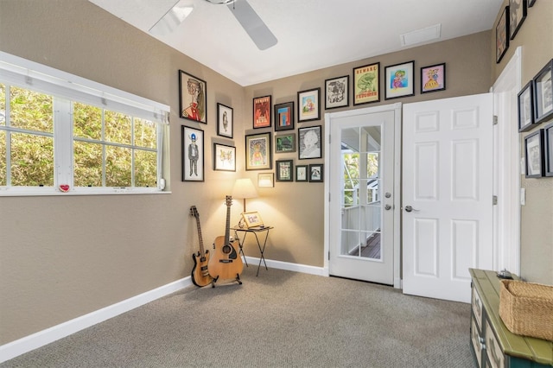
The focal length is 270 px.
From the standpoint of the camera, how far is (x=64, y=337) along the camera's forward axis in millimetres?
2006

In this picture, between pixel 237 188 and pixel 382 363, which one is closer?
pixel 382 363

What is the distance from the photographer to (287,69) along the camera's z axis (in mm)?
3461

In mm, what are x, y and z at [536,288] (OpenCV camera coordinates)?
(1198, 480, 1232)

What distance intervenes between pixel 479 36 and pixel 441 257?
220 cm

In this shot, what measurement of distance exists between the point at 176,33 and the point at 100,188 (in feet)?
5.40

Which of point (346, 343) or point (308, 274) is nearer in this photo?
point (346, 343)

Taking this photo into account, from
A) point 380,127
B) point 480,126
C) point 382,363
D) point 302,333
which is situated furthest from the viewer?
point 380,127

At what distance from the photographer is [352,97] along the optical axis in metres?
3.23

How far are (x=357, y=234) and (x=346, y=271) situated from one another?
0.48 m

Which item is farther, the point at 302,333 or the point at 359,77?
the point at 359,77

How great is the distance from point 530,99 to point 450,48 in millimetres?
1503

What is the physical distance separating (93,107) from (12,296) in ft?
4.93

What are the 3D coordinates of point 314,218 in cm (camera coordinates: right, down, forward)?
(50, 45, 346)

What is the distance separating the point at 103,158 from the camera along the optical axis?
7.71 ft

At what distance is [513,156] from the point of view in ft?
7.12

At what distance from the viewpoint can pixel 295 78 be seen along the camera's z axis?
141 inches

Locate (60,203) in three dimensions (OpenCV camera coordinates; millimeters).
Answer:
(-1630, 147, 2020)

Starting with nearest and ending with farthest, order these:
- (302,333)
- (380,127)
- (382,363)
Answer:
(382,363)
(302,333)
(380,127)

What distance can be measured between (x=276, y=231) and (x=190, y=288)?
1.31 m

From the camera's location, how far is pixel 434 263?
2.67 metres

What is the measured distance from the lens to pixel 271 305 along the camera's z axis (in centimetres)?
254

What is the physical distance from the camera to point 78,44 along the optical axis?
2.13 metres
